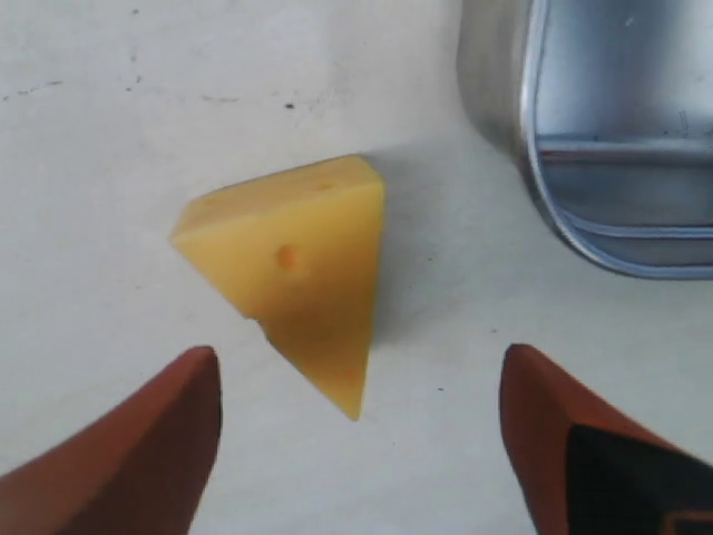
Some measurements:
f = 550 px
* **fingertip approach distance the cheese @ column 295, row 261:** 1.7 centimetres
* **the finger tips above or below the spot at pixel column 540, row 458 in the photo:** above
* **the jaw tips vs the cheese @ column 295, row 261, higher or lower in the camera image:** lower
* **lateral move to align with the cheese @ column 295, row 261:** left by 1.5 centimetres
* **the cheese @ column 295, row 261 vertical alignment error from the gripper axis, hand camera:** up by 2.3 centimetres
